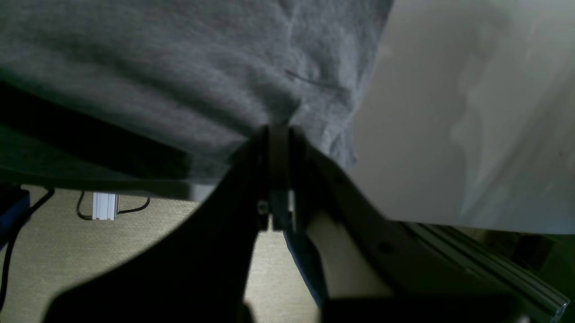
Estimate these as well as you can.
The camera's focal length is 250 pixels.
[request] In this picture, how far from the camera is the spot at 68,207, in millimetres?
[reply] The depth is 837mm.
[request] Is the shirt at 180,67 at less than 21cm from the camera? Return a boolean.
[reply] true
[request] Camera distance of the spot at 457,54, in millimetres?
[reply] Approximately 221mm.
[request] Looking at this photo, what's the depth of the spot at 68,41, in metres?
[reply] 0.114m, roughly.
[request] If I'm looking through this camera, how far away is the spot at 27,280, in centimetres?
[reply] The spot at 27,280 sits about 86.6cm away.
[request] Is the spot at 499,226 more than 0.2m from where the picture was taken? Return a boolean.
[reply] true
